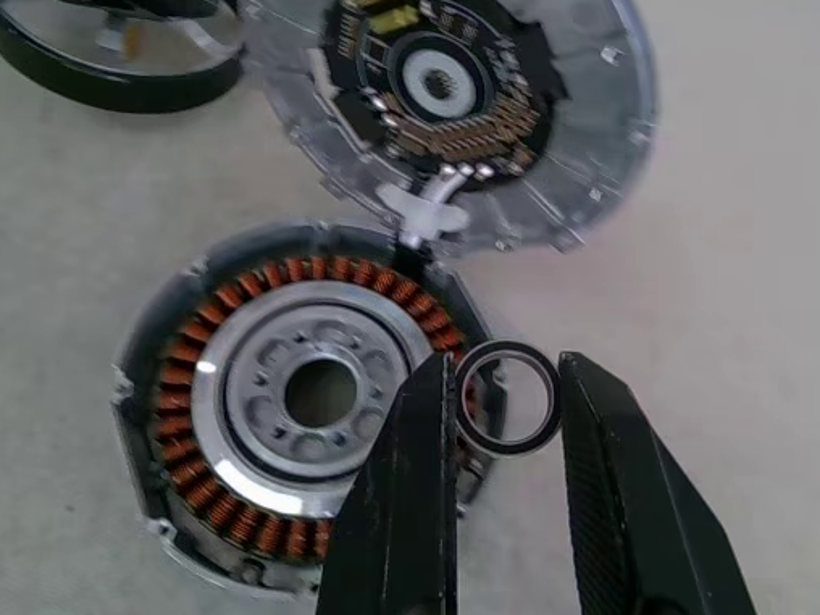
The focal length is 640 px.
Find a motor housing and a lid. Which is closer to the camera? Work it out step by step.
Motor housing: pixel (307, 404), depth ≈ 14.2 cm
Lid: pixel (444, 73), depth ≈ 12.0 cm
Compare the depths: 12.0 < 14.2
Closer to the camera: lid
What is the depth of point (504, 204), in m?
0.132
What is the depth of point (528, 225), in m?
0.133
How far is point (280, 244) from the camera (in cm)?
15.2
